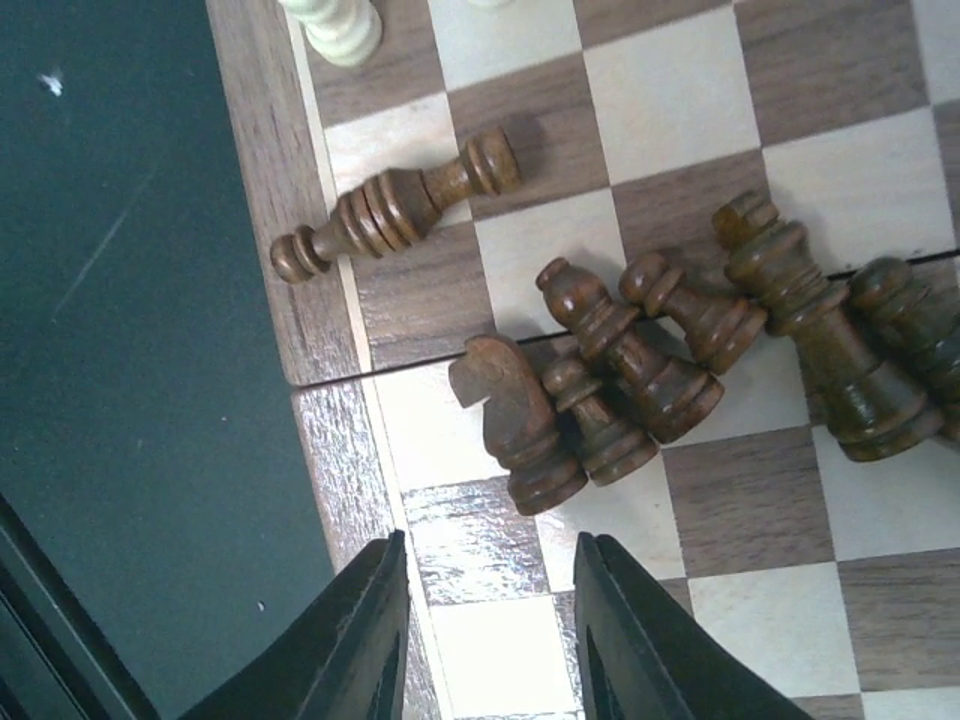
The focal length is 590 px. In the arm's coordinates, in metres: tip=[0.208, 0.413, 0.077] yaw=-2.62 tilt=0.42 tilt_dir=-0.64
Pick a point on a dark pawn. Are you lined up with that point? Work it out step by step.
Dark pawn: at (722, 326)
Spot straight below the gripper: (513, 513)
Gap right in the picture ~ 0.039 m
Gap up in the picture ~ 0.038 m
Picture right, in the arm's axes = (cos(yaw), sin(yaw)) = (cos(-2.62), sin(-2.62)) = (-0.867, -0.498)
Picture up, in the arm's axes = (-sin(yaw), cos(yaw)) = (0.498, -0.867)
Move = gap right * picture right + gap up * picture up = 0.039 * (-0.867, -0.498) + 0.038 * (0.498, -0.867) = (-0.015, -0.052) m
New position = tip + move = (0.208, 0.413) + (-0.015, -0.052) = (0.193, 0.361) m
Length of the move = sqrt((-0.015)**2 + (-0.052)**2) = 0.054 m
Lined up (within 0.02 m)? 0.054 >= 0.02, so no
